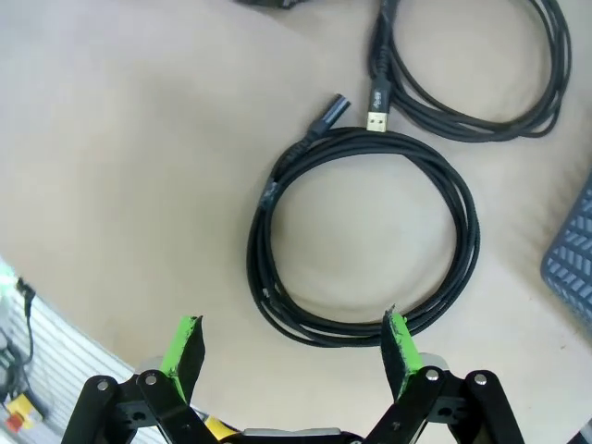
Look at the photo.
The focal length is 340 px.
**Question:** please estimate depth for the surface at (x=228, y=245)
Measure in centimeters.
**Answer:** 25.0cm

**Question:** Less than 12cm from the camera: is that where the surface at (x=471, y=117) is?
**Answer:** No

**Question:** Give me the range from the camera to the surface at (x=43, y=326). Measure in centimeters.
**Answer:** 46.5cm

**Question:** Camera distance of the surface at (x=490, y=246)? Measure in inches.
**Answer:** 9.4in

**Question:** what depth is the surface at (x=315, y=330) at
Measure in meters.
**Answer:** 0.256m

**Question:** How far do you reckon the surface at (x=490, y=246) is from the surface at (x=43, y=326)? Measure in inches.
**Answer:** 26.5in

